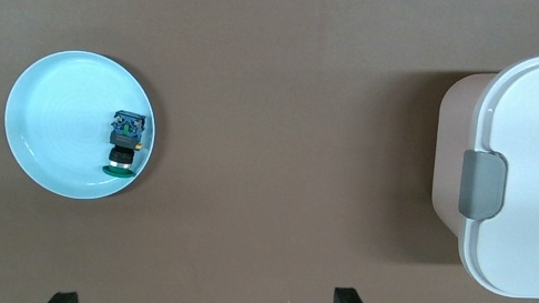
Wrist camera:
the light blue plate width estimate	7.3 inches.
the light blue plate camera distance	21.4 inches.
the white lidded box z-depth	15.3 inches.
